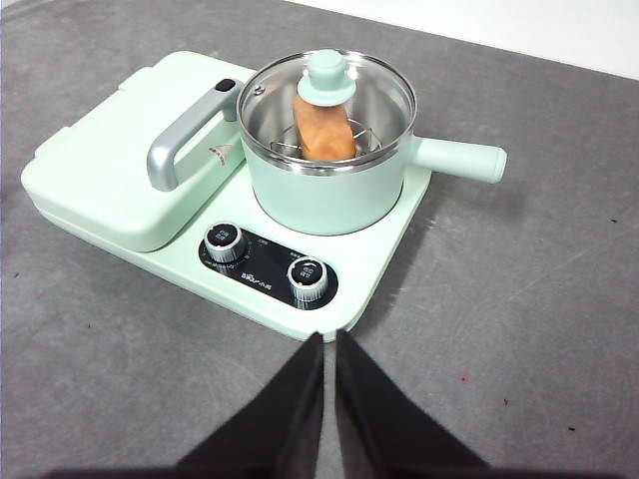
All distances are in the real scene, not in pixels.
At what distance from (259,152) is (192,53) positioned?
25.7 cm

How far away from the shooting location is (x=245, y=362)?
402 millimetres

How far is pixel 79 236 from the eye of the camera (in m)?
0.44

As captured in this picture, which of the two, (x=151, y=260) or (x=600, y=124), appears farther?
(x=600, y=124)

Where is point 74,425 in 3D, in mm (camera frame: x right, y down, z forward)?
(-209, 155, 373)

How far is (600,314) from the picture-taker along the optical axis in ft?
1.39

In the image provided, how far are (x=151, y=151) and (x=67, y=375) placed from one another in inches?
8.32

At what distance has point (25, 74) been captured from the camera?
0.68 meters

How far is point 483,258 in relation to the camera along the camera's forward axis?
0.47m

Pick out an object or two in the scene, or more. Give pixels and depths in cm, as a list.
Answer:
- potato [324, 135]: 38.8 cm
- lid [326, 95]: 37.1 cm
- dark worktop [519, 330]: 41.7 cm
- small steamer [324, 184]: 36.0 cm

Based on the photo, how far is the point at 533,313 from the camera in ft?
1.40

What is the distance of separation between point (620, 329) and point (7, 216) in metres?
0.65

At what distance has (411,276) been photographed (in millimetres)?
454

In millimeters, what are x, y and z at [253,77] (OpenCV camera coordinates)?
(-67, -145, 407)

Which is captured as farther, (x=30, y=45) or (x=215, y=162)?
(x=30, y=45)

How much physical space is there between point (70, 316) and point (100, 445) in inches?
5.19

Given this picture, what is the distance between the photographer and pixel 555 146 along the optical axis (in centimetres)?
56.5

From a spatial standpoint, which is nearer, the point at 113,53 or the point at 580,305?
the point at 580,305
